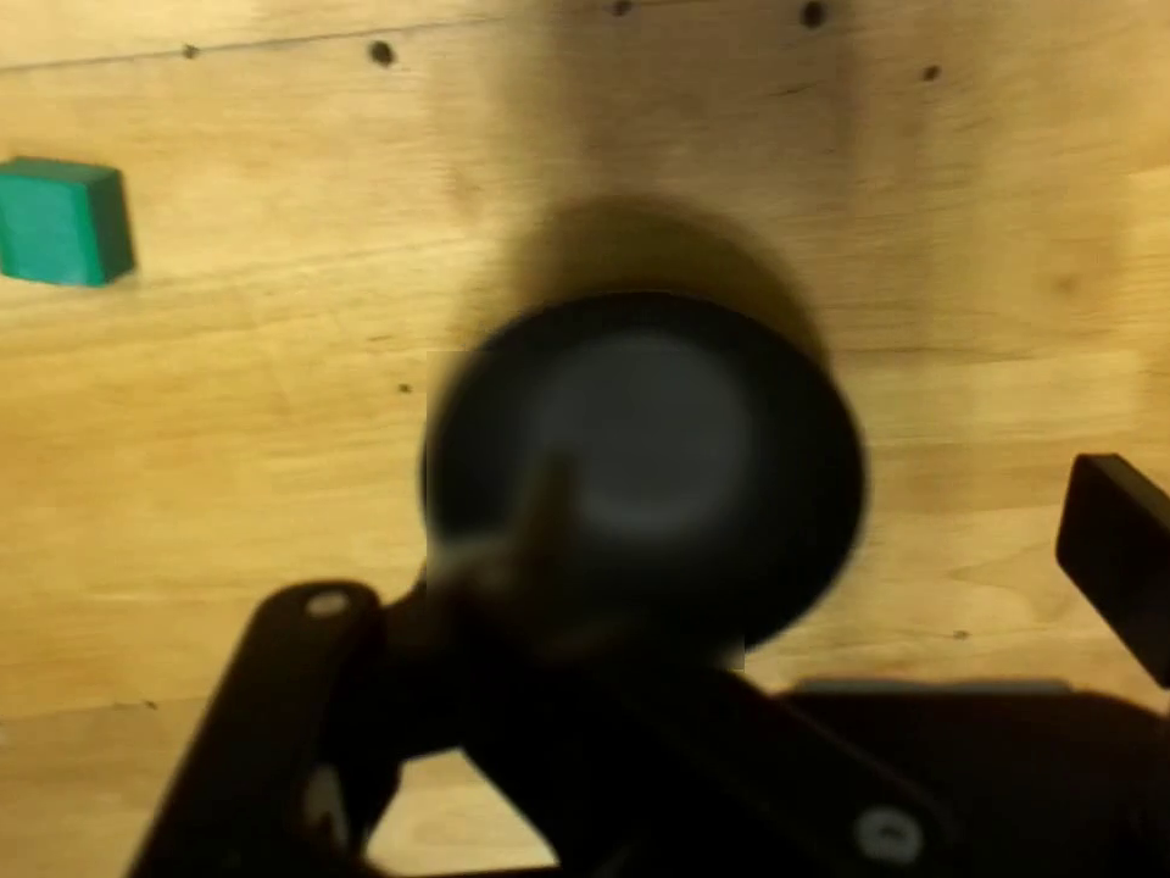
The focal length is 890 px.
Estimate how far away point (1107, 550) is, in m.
0.146
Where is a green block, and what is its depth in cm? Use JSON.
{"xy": [56, 226], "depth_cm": 33.0}
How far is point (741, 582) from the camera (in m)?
0.365
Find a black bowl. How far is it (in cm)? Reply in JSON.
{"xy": [647, 421], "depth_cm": 36.2}
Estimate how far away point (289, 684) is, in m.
0.092
